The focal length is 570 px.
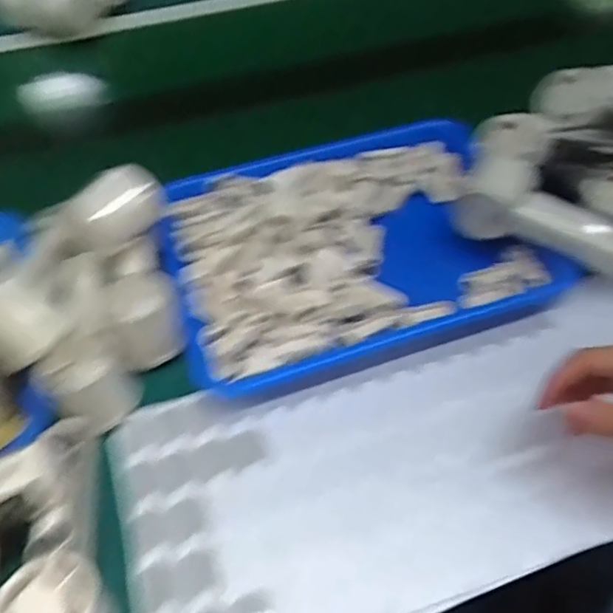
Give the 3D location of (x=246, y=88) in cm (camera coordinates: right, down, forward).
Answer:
(-8.1, -29.2, 76.0)

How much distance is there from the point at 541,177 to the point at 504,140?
0.051 meters

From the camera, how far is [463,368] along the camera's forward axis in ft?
1.528

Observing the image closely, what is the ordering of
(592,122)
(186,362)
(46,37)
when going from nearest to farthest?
(186,362)
(592,122)
(46,37)

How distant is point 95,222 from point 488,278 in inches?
13.47

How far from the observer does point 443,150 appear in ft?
1.967

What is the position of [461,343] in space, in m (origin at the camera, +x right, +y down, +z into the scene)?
(0.130, 0.031, 0.478)

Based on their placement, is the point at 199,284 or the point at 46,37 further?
the point at 46,37

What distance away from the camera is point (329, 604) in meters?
0.369

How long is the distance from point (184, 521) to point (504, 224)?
1.167 ft

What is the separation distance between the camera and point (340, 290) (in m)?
0.496

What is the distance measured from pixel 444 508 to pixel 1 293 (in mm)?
351

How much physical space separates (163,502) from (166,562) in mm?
41

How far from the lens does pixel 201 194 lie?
21.77 inches

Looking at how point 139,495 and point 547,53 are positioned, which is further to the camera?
point 547,53

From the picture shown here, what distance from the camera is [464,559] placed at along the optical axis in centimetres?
38.4

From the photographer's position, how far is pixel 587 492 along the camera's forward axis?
0.407m

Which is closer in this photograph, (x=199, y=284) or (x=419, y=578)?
(x=419, y=578)

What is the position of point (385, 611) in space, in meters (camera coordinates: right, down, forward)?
(0.051, 0.196, 0.366)

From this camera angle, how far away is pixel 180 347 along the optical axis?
0.466 metres

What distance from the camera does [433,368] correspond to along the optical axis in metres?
0.466

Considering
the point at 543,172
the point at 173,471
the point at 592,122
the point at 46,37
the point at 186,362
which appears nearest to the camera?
the point at 173,471

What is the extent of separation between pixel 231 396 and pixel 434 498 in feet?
0.553
